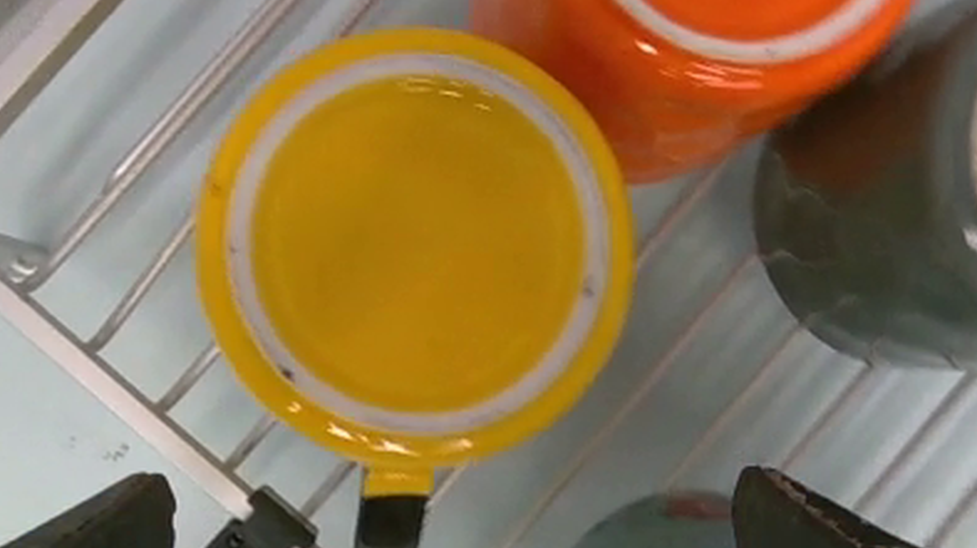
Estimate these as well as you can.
Looking from the bottom of the picture upward, is the yellow cup seen earlier than the handle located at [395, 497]?
Answer: no
Scanning upward from the bottom edge of the image, which of the handle or the yellow cup do you hit last?
Answer: the yellow cup
